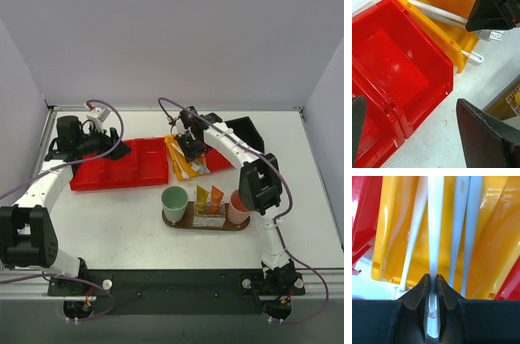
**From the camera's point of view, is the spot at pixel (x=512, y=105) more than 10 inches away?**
yes

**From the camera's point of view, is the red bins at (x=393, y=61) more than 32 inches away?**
no

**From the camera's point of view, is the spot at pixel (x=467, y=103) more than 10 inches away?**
no

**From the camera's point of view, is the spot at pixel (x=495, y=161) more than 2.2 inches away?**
yes

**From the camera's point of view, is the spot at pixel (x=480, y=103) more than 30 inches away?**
no

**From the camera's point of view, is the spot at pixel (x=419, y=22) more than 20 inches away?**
no

